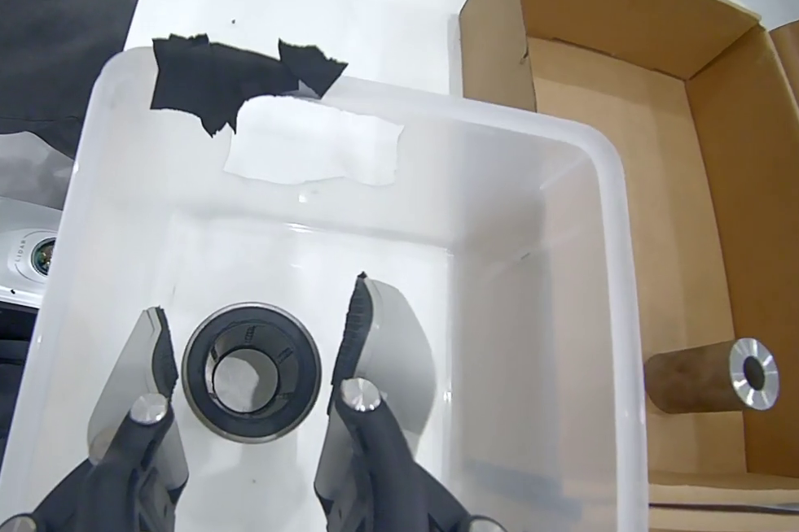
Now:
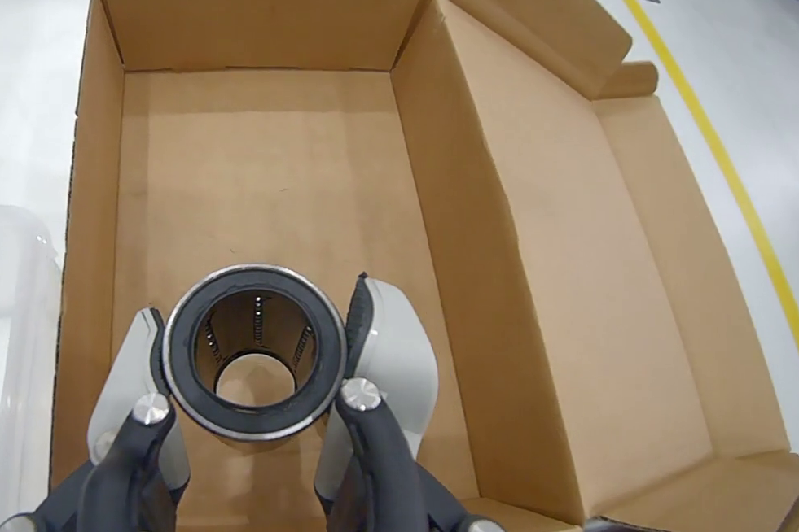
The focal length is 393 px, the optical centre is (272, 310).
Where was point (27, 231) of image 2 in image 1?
[605, 159]
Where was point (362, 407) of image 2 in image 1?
on the gripper
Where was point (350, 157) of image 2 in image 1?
[660, 152]
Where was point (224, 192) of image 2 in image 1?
hidden
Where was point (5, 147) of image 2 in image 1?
[354, 69]
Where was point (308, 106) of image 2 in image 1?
[624, 95]
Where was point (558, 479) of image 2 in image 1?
out of view
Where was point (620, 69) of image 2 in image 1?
out of view
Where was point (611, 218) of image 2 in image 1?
out of view
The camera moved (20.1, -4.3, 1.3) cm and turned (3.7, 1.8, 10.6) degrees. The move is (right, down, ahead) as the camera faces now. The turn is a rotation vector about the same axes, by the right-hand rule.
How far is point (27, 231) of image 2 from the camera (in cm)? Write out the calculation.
Match in image 1: (605, 159)
Lens distortion: too large to triangulate
Depth by eye: about 13.9 cm
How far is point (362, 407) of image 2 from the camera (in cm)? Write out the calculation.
Match in image 1: it moves with the camera, so can't triangulate
Depth by eye: about 8.7 cm
